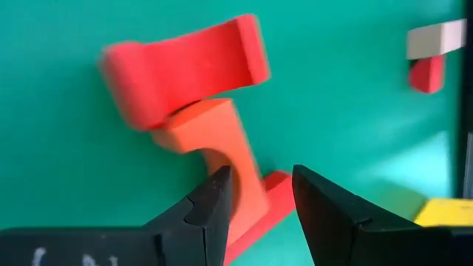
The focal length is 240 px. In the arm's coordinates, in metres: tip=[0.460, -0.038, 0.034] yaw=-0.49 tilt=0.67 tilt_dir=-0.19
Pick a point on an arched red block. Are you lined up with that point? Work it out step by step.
Arched red block: pixel (182, 66)
Going straight down, the gripper lands at: (253, 174)
Offset right in the image ≈ -0.029 m
Offset up in the image ≈ 0.048 m
Image right, in the arm's axes = (cos(yaw), sin(yaw)) = (cos(-0.49), sin(-0.49)) = (0.882, -0.471)
Image up, in the arm's axes = (-sin(yaw), cos(yaw)) = (0.471, 0.882)
Move = offset right × image right + offset up × image up = -0.029 × (0.882, -0.471) + 0.048 × (0.471, 0.882) = (-0.003, 0.056) m
Goal = tip + move = (0.460, -0.038) + (-0.003, 0.056) = (0.457, 0.018) m
Distance to move = √((-0.003)² + 0.056²) = 0.056 m
Lined up (within 0.02 m)? 0.056 ≥ 0.02, so no
